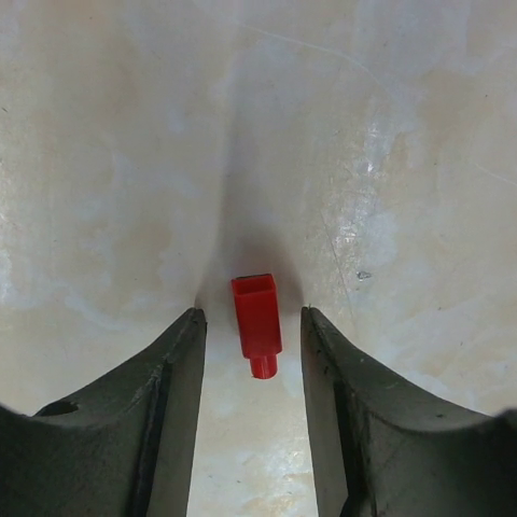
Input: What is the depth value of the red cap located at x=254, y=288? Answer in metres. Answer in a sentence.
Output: Relative to the camera, the red cap located at x=254, y=288 sits at a depth of 0.144 metres.
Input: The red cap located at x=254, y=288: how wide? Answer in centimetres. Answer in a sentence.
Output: The breadth of the red cap located at x=254, y=288 is about 1.2 centimetres.
